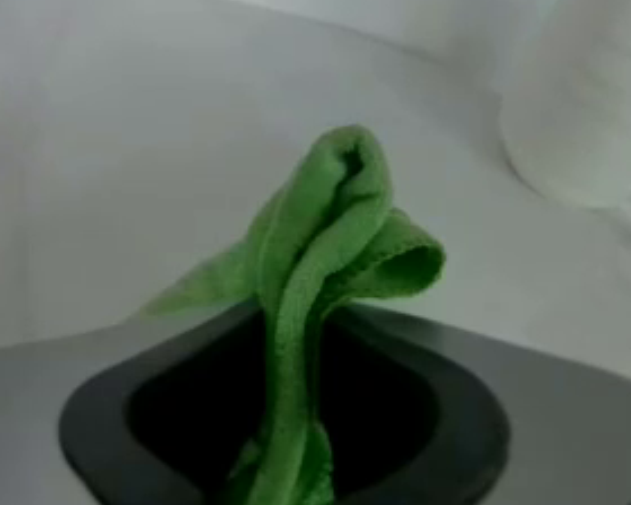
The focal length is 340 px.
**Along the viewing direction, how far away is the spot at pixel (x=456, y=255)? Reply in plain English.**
I'd estimate 15.4 centimetres.

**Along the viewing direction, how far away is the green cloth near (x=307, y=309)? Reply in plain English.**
I'd estimate 10.4 centimetres.

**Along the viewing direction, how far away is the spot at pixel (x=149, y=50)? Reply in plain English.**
I'd estimate 22.2 centimetres.

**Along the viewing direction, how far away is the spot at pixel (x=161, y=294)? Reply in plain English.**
I'd estimate 13.0 centimetres.

